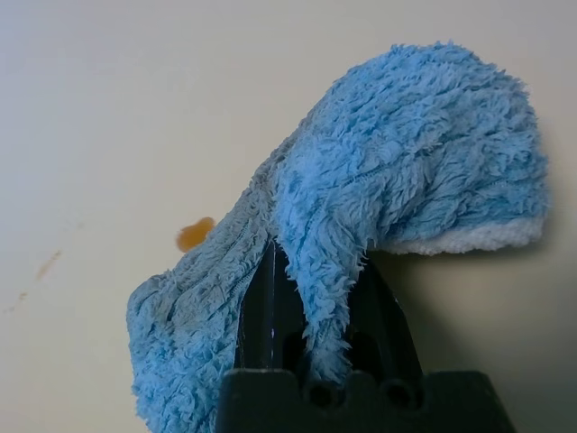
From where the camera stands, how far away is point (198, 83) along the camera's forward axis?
0.774 ft

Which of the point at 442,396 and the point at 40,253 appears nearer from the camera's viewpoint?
the point at 442,396

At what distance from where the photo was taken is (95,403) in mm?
156

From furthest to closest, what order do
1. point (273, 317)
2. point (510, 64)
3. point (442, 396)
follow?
point (510, 64), point (273, 317), point (442, 396)

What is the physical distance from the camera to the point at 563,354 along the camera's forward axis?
102mm

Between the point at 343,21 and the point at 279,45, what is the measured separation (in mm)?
41

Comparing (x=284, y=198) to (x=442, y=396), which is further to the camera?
(x=284, y=198)

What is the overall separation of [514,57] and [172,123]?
0.188 metres

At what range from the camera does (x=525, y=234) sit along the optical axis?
4.22 inches

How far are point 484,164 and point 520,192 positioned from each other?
0.014m

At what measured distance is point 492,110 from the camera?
0.104m

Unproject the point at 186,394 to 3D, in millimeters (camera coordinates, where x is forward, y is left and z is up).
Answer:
(95, 26, -48)

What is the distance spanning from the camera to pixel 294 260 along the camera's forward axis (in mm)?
93

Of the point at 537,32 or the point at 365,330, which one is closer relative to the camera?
the point at 365,330

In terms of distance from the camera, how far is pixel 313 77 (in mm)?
196

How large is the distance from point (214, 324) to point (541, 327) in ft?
0.325

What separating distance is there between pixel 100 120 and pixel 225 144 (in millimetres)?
128

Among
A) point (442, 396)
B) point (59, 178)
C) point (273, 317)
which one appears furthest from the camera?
point (59, 178)

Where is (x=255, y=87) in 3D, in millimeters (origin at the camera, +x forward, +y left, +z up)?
(211, 17, 77)

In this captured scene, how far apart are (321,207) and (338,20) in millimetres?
163

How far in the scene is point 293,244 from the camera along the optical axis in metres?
0.095

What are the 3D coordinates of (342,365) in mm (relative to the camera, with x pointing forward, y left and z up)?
(77, -13, -32)

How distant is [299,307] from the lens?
0.087 m
